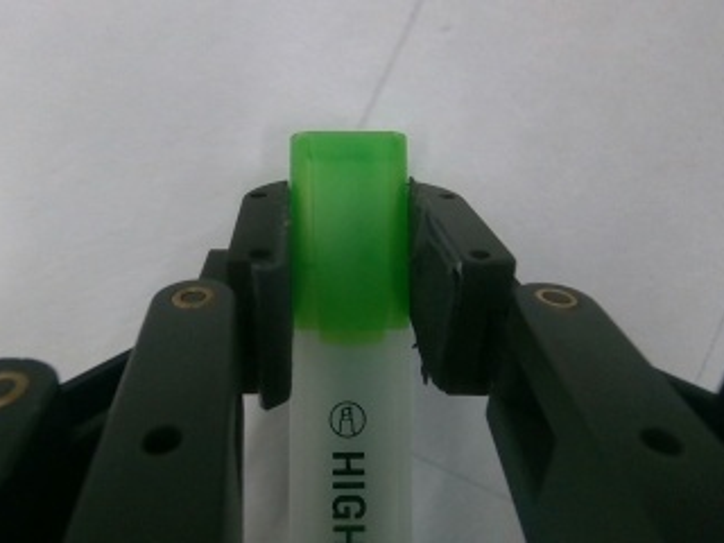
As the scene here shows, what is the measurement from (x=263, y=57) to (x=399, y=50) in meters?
0.03

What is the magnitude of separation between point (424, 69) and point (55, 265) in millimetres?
101

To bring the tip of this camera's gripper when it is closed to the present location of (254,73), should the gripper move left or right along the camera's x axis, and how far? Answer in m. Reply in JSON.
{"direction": "left", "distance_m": 0.021}

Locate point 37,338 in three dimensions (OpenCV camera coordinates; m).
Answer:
(-0.079, 0.016, 0.112)

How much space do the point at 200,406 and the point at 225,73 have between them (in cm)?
9.1

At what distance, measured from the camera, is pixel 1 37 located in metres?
0.12

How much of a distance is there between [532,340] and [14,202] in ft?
0.40

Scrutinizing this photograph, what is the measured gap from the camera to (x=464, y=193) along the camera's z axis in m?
0.12

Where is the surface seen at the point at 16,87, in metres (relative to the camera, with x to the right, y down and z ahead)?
(-0.088, -0.047, 0.117)

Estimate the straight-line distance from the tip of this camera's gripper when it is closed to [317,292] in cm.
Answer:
2.2

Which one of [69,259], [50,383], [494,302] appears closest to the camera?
[50,383]

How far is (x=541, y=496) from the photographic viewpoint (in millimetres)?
69

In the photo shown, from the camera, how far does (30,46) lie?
118 millimetres

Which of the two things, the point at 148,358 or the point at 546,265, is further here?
the point at 546,265

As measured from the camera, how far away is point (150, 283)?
114mm

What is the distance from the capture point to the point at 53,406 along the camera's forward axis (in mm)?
58

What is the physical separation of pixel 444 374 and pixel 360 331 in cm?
1.6

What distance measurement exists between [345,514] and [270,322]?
3.8 centimetres

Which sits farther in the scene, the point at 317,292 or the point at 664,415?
the point at 317,292

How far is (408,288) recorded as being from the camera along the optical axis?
0.306 feet

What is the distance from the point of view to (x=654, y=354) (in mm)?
116

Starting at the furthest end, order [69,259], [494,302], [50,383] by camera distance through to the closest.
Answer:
1. [69,259]
2. [494,302]
3. [50,383]

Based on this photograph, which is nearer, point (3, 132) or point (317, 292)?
point (317, 292)

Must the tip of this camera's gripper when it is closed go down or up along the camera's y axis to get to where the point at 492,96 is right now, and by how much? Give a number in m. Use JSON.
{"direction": "up", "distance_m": 0.037}

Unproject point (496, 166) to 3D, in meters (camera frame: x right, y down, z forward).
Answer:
(0.031, -0.025, 0.118)

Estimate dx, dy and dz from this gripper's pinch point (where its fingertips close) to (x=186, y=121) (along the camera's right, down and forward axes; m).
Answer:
(-0.037, -0.032, 0.009)

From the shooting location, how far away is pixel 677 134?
11.9cm
